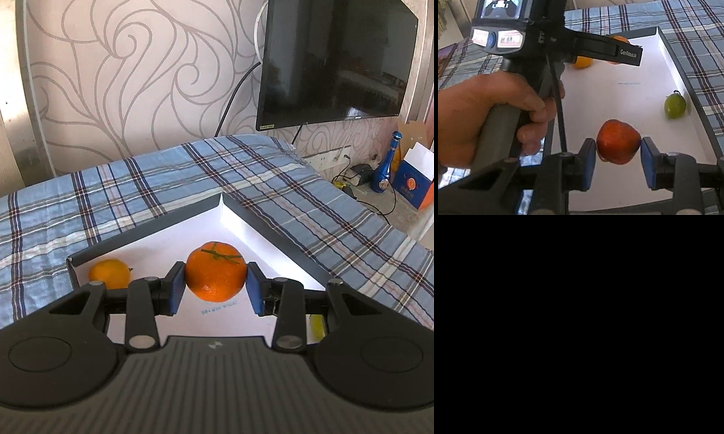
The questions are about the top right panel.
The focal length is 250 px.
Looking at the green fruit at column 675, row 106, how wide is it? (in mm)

My estimate is 28 mm.

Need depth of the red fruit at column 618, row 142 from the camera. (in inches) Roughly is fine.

5 in or so.

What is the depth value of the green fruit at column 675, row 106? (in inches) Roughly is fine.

Maybe 12 in.

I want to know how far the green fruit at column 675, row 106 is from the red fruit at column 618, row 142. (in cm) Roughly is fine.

Just about 17 cm.

